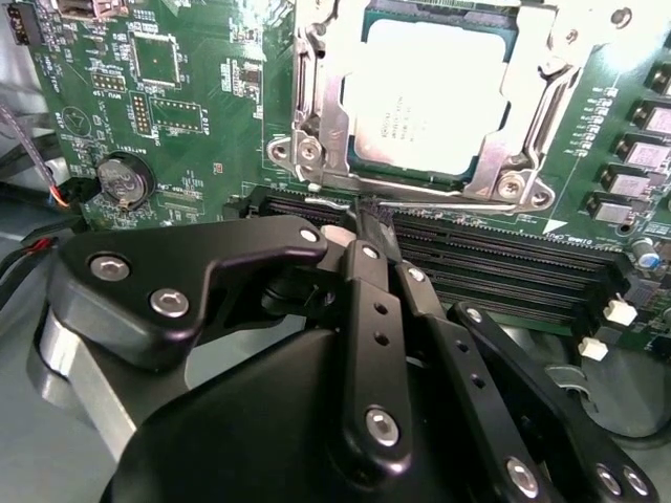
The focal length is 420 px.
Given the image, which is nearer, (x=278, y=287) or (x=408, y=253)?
(x=278, y=287)

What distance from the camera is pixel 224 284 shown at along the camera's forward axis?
9.5 cm

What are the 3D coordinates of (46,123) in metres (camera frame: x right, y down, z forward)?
(-0.129, -0.056, 0.185)

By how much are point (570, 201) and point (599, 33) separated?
0.054m

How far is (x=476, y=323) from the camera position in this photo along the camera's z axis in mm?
116

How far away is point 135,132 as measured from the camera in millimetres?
161

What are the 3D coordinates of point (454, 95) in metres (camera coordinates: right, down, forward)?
(0.036, -0.045, 0.123)

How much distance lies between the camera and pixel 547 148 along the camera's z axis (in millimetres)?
130

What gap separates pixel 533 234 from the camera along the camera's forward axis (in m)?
0.153

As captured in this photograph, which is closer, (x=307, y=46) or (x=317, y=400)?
(x=317, y=400)

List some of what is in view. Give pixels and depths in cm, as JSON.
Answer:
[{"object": "silver metal cpu cover", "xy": [315, 114], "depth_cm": 13.7}, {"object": "square silver-topped cpu", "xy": [429, 100], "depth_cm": 12.5}]

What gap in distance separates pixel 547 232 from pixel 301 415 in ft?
0.401

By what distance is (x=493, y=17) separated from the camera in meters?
0.112

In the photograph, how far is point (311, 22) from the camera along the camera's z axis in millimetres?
121

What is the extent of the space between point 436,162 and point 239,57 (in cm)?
7.4

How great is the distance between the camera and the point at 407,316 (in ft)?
0.365

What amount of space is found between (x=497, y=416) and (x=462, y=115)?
87mm

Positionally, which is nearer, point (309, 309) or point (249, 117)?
point (309, 309)
